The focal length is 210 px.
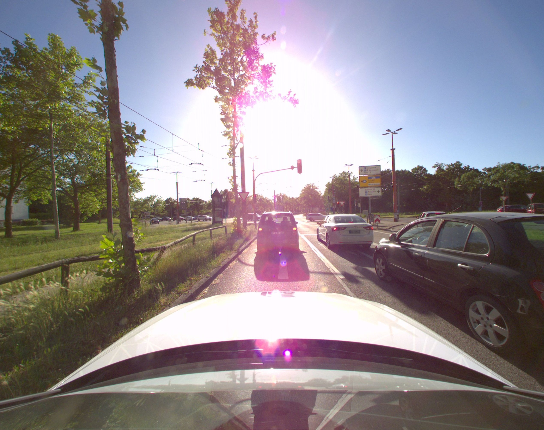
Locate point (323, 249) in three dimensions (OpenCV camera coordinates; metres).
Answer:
(2.13, 1.40, 8.59)

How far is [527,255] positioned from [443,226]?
3.94ft

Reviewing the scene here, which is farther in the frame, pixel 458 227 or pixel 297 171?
pixel 297 171

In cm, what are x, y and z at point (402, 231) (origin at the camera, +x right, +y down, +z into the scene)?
(262, 34, 417)

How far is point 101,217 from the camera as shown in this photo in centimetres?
5506

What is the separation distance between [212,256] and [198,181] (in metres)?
17.7

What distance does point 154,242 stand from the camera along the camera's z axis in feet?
39.4

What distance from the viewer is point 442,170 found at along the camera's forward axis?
59.9 meters

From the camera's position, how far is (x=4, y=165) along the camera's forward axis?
2349 centimetres

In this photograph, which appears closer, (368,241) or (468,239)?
(468,239)

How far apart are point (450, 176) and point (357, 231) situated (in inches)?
2823

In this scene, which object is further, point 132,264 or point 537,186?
point 537,186

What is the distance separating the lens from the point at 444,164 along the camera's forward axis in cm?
6139

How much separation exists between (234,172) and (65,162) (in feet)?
78.6

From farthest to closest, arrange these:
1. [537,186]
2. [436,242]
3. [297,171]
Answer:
[537,186] → [297,171] → [436,242]

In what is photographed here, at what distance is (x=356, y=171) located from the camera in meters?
22.1

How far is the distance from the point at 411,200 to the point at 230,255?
236ft

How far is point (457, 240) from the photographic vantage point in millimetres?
3313

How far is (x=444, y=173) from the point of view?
60.3 meters

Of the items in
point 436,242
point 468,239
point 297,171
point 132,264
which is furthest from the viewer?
point 297,171

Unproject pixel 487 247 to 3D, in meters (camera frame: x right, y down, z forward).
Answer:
(2.59, 0.39, 2.48)

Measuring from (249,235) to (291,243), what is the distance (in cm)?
536

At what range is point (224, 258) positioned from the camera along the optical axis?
654 centimetres
